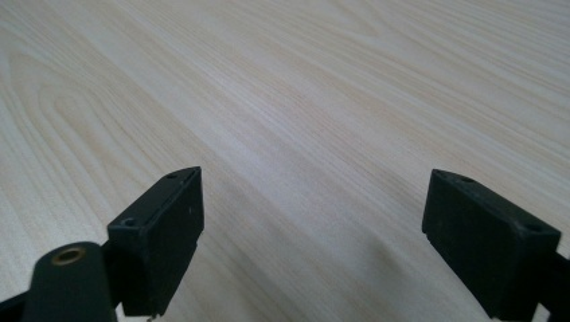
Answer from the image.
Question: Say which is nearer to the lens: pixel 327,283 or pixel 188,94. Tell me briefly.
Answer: Pixel 327,283.

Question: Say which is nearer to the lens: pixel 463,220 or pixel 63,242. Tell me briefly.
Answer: Pixel 463,220.

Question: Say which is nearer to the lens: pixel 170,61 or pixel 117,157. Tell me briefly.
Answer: Pixel 117,157.

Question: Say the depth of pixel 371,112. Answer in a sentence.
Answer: I'd estimate 6.1 inches.

